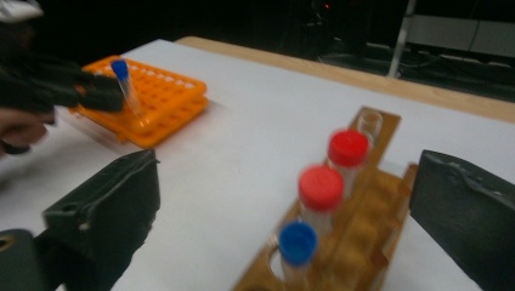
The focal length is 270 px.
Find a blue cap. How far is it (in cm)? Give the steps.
Location: (298, 235)
Edge pixels: (297, 222), (297, 264)
Size in the image = 264 − 222 = 42 px
Actual size ≈ 1.7 cm
Depth = focal length × actual size ÷ size in the image = 270 × 1.7 ÷ 42 = 10.9 cm
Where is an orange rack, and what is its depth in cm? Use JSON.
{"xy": [173, 100], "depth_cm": 35.5}
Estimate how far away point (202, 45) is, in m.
0.69
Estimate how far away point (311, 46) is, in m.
1.89
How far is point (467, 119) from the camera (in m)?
0.35
